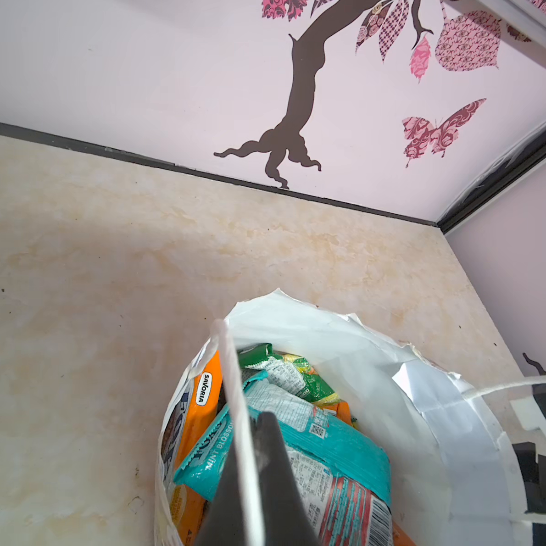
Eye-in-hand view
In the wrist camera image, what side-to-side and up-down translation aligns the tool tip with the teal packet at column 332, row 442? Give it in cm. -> right: 6.5, down: 14.5
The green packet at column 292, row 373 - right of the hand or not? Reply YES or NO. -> YES.
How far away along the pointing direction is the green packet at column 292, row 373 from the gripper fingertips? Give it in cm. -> 16.9
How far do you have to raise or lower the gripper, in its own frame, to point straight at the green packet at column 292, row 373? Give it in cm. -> down: 14.8
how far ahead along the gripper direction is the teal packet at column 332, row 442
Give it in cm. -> 9.7
